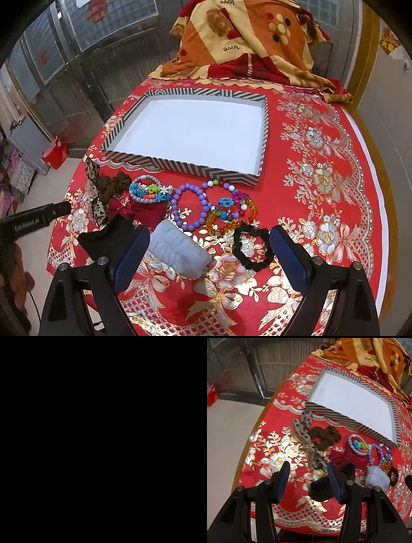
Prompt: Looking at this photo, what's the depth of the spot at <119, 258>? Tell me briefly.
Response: Depth: 6.9 centimetres.

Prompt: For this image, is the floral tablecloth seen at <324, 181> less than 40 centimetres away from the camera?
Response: Yes.

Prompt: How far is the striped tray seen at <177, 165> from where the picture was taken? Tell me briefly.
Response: 24.7 centimetres from the camera.

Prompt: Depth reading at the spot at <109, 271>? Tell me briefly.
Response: Looks like 6.0 centimetres.

